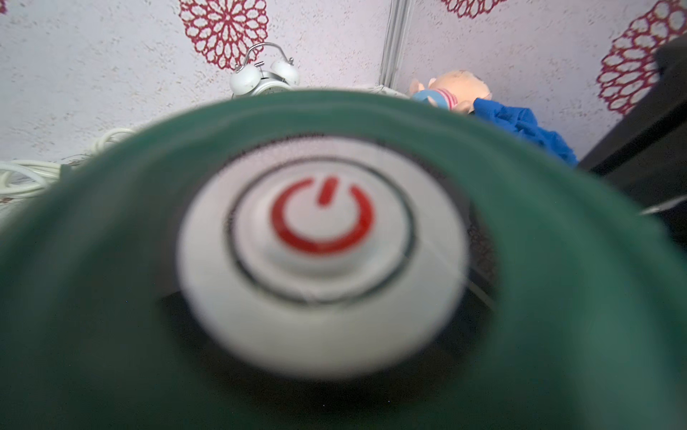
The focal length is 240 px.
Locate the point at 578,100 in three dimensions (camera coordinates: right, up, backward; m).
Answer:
(0.465, 0.194, -0.442)

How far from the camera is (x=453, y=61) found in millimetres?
601

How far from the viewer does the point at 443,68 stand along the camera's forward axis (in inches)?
24.64

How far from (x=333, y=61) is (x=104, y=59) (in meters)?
0.464

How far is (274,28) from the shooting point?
0.512 metres

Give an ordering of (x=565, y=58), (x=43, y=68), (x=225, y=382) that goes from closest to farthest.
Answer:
(x=225, y=382) → (x=43, y=68) → (x=565, y=58)

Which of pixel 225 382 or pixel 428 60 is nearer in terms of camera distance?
pixel 225 382

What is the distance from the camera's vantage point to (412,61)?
2.272 ft

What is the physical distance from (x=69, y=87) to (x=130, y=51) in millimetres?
109

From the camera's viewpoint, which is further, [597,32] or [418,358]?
[597,32]

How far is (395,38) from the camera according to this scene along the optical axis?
677 millimetres

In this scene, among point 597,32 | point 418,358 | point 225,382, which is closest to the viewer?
point 225,382

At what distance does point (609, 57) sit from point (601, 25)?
5.1 centimetres

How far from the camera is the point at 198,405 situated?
0.086 m

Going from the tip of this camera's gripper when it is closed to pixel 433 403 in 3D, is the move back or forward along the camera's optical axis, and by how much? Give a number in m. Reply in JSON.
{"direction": "back", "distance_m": 0.033}

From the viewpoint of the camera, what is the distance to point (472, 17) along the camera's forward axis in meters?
0.540

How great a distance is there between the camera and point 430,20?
24.22 inches

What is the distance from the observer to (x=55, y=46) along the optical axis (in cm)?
35.7

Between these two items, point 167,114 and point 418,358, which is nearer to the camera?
point 418,358

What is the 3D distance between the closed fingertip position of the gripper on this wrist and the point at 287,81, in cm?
36.0

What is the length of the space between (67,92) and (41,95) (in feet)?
0.104

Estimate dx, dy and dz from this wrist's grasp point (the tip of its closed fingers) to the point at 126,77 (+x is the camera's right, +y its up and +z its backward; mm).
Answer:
(-351, 273, -326)

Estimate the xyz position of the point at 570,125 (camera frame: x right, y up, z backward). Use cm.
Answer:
(46.9, 15.7, -46.1)

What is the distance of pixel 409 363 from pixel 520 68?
25.67 inches

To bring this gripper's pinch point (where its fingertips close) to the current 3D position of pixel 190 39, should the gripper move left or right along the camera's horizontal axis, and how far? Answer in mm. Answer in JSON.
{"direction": "left", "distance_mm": 251}

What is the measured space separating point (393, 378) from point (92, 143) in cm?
59.9

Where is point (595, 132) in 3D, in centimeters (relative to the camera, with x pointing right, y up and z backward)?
(49.0, 13.7, -43.7)
